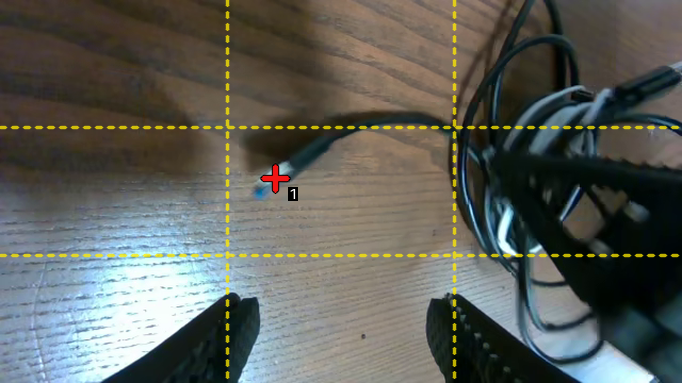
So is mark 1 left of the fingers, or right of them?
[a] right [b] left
b
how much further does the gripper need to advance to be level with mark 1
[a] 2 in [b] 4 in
a
